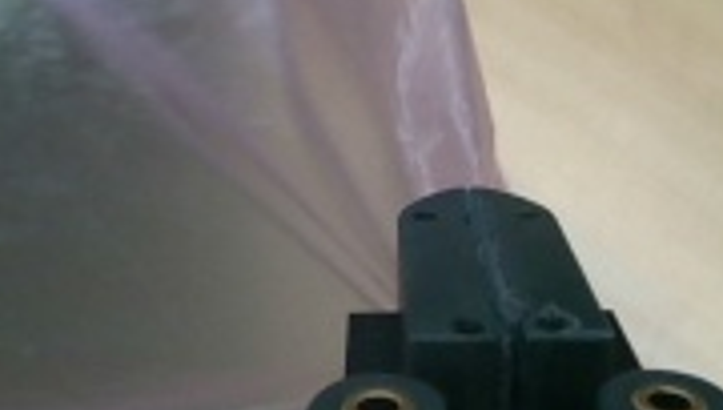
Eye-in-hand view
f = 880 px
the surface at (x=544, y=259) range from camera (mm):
95
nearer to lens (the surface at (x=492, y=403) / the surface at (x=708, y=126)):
surface at (x=492, y=403)
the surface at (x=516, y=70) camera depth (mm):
343
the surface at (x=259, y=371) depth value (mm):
269
